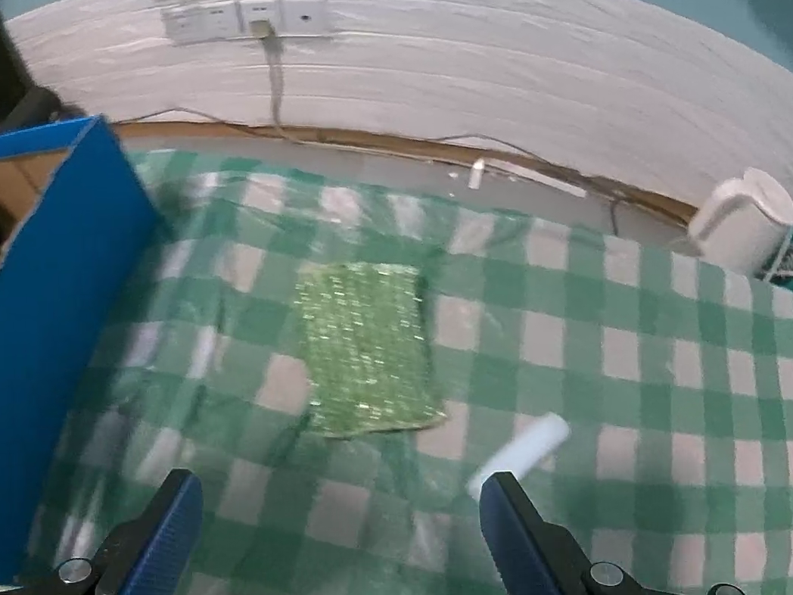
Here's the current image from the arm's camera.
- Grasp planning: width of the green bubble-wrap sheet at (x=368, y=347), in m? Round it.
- I'd say 0.08 m.
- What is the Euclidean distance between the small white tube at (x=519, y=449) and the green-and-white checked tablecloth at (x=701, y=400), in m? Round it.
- Approximately 0.15 m.
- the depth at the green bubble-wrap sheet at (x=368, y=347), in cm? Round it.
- About 27 cm from the camera.
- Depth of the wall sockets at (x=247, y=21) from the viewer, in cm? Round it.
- Its depth is about 67 cm.
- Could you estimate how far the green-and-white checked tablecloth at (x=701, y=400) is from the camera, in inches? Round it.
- 10 in, roughly.
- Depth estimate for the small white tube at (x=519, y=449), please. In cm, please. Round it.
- About 26 cm.
